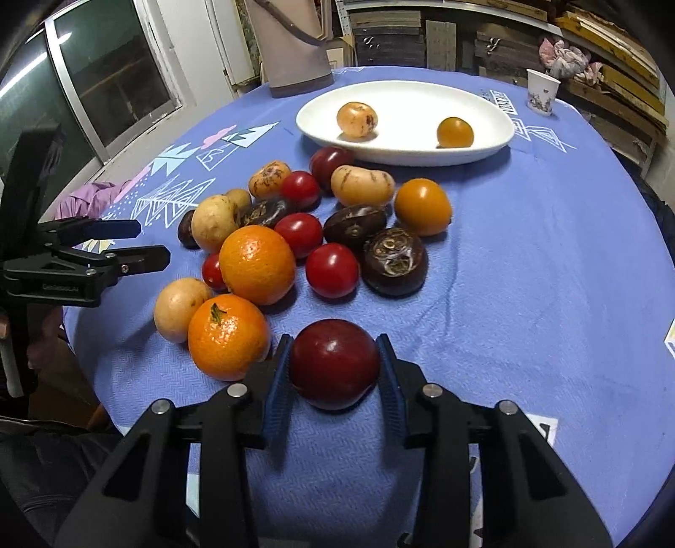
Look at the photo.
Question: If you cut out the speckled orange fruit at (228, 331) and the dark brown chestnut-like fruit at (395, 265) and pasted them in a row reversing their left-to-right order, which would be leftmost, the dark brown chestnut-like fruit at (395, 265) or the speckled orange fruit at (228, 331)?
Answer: the dark brown chestnut-like fruit

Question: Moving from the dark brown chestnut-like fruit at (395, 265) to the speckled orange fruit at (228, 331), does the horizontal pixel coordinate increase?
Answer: no

